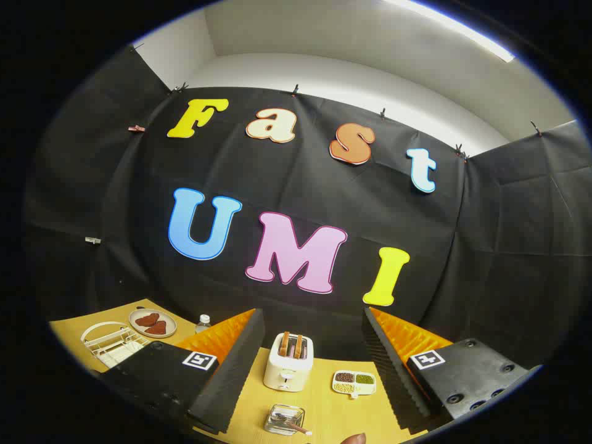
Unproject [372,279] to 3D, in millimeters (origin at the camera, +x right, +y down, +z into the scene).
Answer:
(301, 264, 736)

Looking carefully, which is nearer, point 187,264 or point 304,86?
point 187,264

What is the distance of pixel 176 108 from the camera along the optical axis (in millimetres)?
827

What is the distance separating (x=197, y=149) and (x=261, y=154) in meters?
0.312

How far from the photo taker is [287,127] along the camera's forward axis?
820mm

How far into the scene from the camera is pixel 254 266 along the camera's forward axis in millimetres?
734

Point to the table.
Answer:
[318, 395]

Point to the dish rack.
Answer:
(110, 342)

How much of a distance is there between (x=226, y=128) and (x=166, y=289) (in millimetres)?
867

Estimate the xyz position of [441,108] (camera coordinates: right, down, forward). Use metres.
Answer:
(0.910, -0.879, 0.853)

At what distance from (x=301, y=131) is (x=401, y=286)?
891 mm

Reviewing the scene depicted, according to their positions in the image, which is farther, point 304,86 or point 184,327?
point 304,86

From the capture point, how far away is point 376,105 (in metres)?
0.872

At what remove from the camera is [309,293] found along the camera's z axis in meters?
0.726

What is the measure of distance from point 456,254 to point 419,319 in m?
0.406

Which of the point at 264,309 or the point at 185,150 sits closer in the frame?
the point at 264,309

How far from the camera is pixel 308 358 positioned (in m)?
0.419

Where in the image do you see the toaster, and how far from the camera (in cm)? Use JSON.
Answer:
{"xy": [288, 362], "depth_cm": 38.9}

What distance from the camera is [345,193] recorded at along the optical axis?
0.780 meters

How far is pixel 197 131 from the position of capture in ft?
2.645
